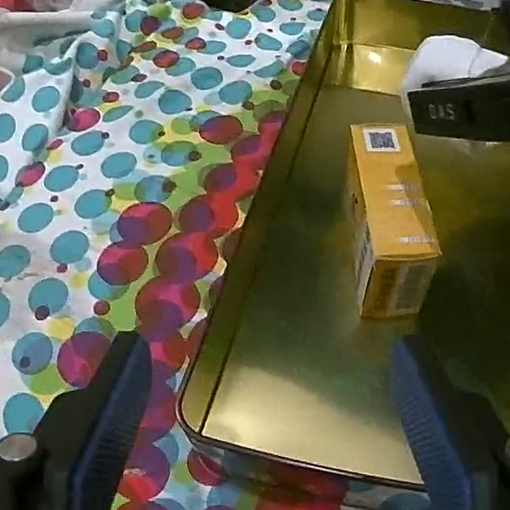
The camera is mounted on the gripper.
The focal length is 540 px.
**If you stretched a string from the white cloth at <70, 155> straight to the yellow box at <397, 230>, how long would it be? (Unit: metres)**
0.228

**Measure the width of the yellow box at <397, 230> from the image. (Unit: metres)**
0.034

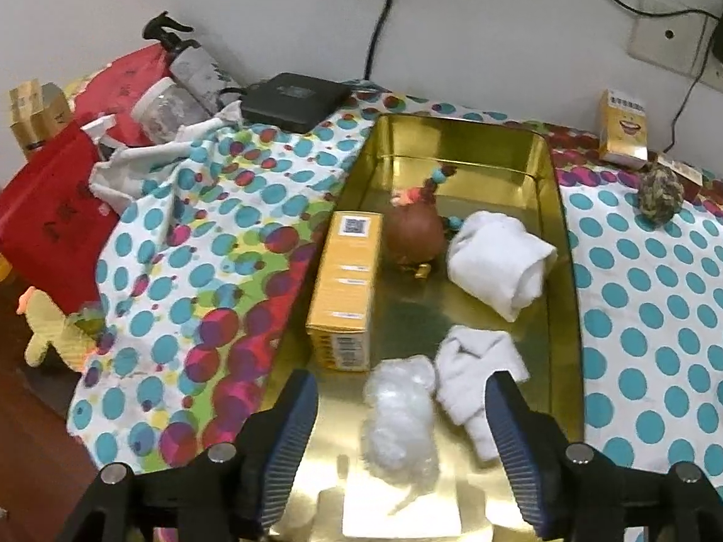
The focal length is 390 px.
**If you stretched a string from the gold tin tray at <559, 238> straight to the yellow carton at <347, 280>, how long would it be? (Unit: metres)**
0.144

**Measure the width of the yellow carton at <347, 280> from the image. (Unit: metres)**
0.032

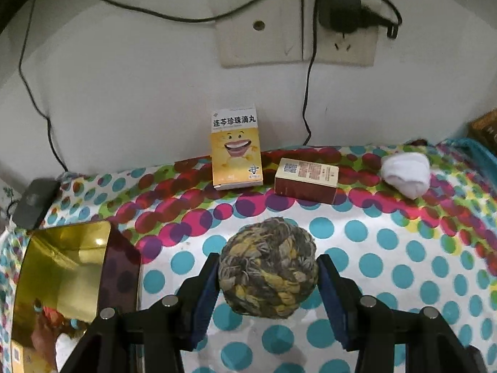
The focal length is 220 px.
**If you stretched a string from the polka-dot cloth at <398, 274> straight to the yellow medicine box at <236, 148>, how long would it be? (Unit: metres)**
0.199

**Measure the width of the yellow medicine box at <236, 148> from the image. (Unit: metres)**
0.050

